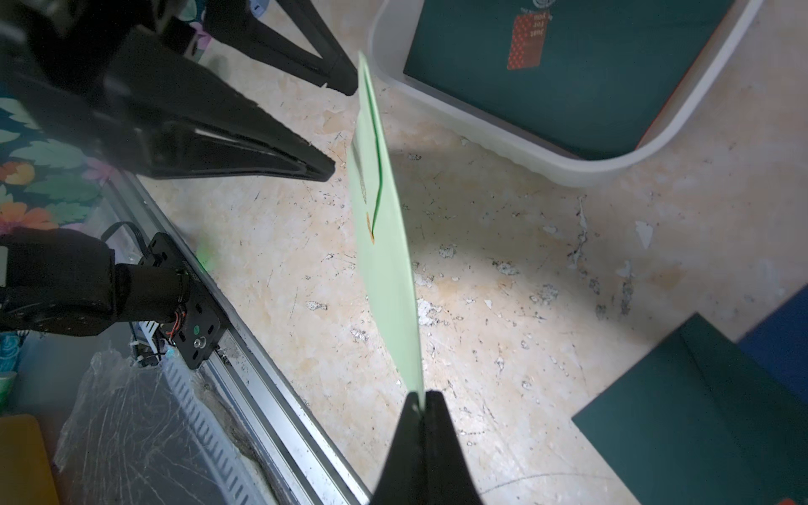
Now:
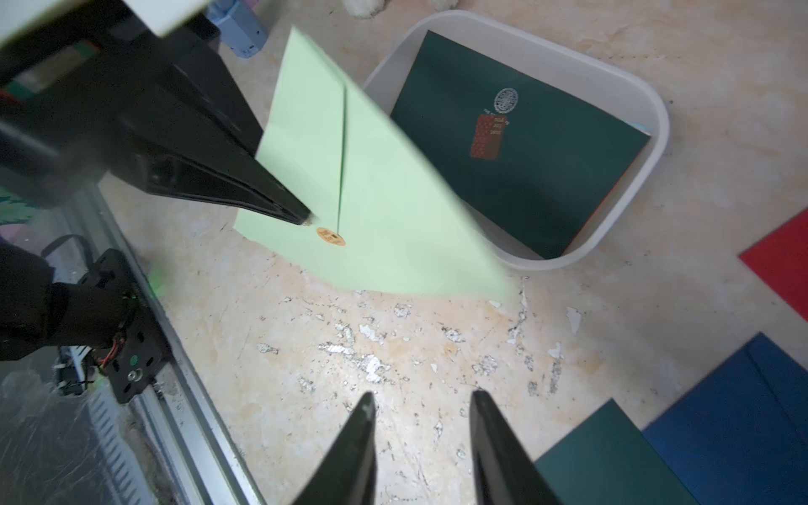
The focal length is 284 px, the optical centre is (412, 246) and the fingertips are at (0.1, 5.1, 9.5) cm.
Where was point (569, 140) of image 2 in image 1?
[631, 19]
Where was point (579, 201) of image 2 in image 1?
[646, 93]
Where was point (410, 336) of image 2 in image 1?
[459, 275]
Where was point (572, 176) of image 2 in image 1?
[636, 64]
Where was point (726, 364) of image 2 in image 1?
out of view
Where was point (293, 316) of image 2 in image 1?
[337, 271]
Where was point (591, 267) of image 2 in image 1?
[661, 173]
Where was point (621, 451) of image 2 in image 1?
[713, 366]
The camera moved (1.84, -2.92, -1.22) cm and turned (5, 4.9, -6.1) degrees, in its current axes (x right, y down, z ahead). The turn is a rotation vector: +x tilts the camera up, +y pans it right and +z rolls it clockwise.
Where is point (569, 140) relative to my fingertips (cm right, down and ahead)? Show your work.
Same point in image 1: (631, 19)
Lens distortion: small, but non-square pixels can throw off triangulation
Estimated depth ≈ 23.1 cm
Right of the camera ≈ 12.7 cm
Down from the camera ≈ -8.1 cm
Offset = (right, down, depth) - fingertips = (12.7, -8.1, 23.1) - (0.1, 5.1, 9.5) = (12.6, -13.2, 13.6) cm
Between the fingers? no
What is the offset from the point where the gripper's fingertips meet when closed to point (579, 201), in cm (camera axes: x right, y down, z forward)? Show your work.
Same point in image 1: (646, 93)
Lens distortion: small, but non-square pixels can throw off triangulation
Estimated depth ≈ 22.6 cm
Right of the camera ≈ 13.3 cm
Down from the camera ≈ -3.3 cm
Offset = (right, down, depth) - fingertips = (13.3, -3.3, 22.6) - (0.1, 5.1, 9.5) = (13.2, -8.4, 13.1) cm
Between the fingers? no
